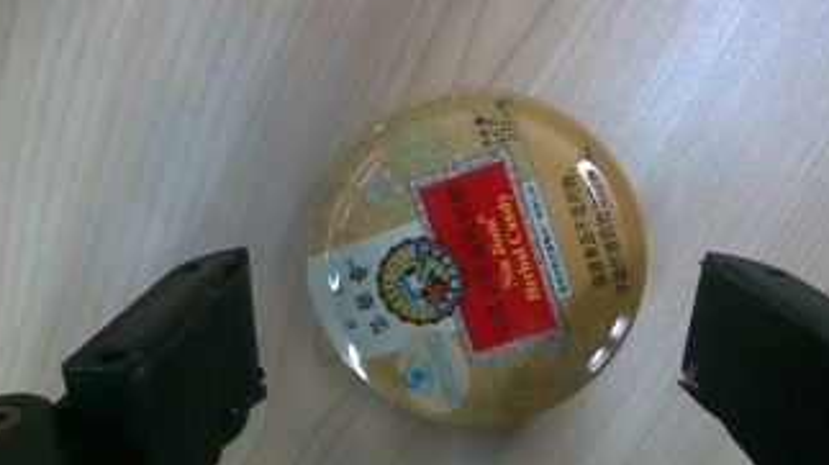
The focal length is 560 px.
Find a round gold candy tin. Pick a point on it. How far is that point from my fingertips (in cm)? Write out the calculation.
Where the fingertips would meet: at (468, 302), depth ≈ 11.4 cm
Round gold candy tin: at (478, 250), depth ≈ 11.5 cm
Ahead = object depth - fingertip depth = 11.5 - 11.4 = 0.1 cm
Right of the fingertips ≈ 0.2 cm
Down from the fingertips ≈ -1.0 cm
Distance = √(ahead² + right² + down²) = √(0.1² + 0.2² + (-1.0)²) = 1.0 cm
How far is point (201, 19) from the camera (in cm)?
13.3
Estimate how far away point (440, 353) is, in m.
0.119
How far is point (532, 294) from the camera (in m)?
0.116
